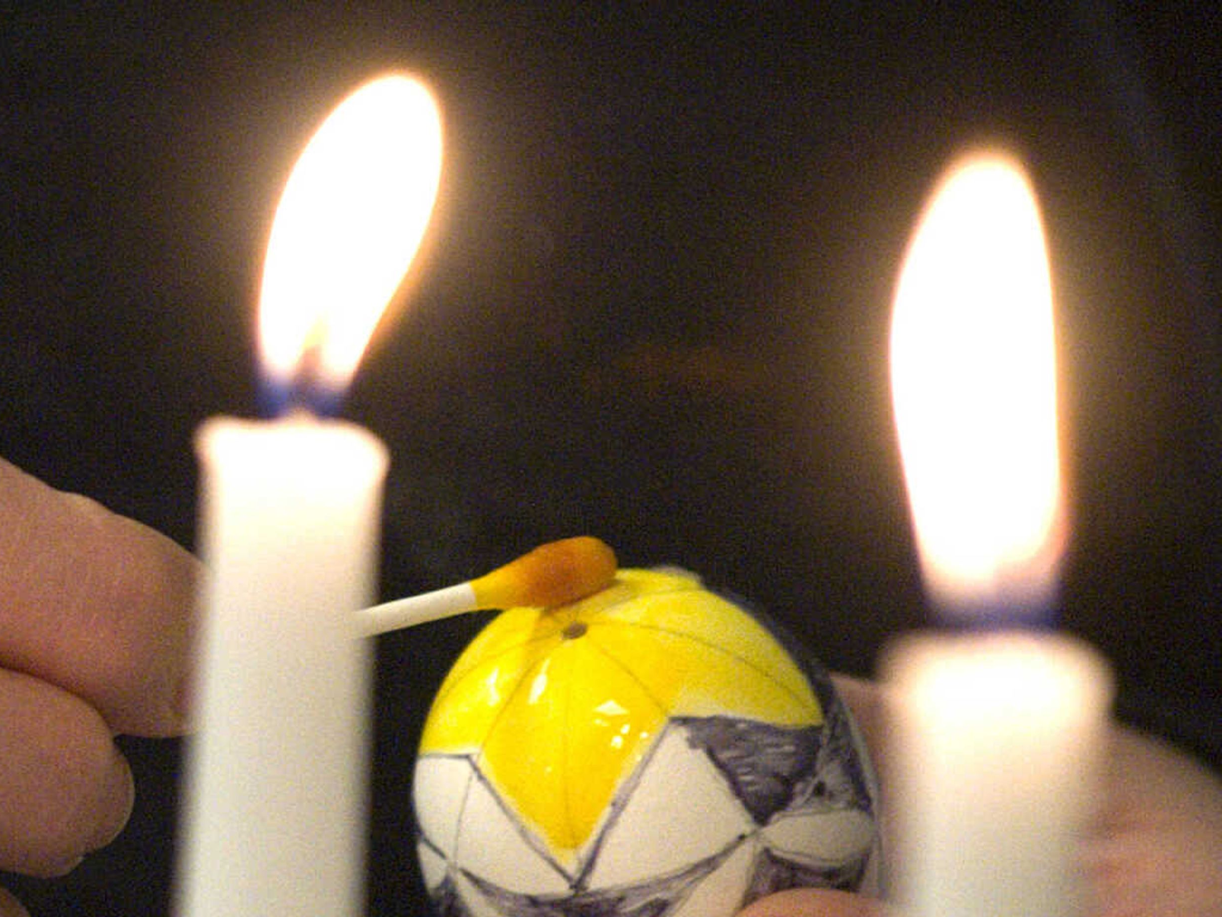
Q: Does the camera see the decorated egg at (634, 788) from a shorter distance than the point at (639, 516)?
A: Yes.
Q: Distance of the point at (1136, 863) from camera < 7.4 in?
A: No.
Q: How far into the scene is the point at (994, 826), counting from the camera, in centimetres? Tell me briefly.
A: The estimated depth of the point at (994, 826) from the camera is 14.1 cm.
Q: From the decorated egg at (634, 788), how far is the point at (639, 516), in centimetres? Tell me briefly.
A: Between the decorated egg at (634, 788) and the point at (639, 516), the distance is 11.6 cm.
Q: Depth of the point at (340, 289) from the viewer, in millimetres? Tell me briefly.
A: From where the picture was taken, the point at (340, 289) is about 168 mm away.
